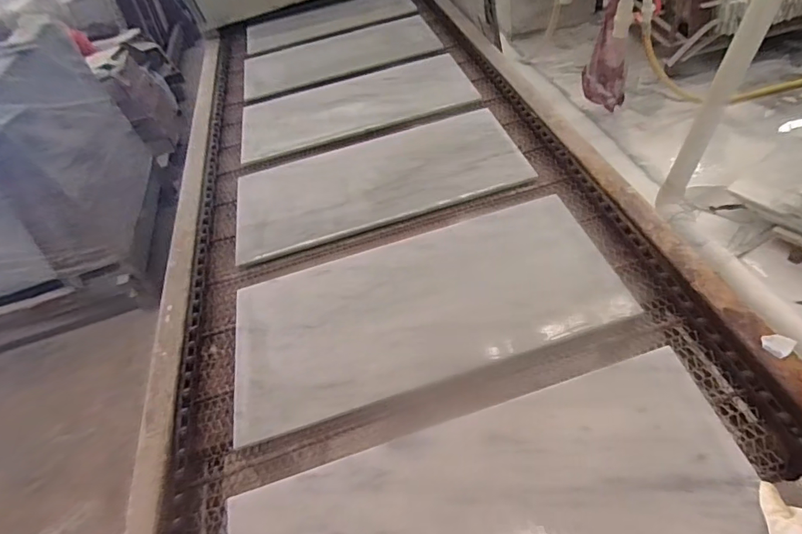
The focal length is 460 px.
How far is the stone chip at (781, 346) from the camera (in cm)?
60.9
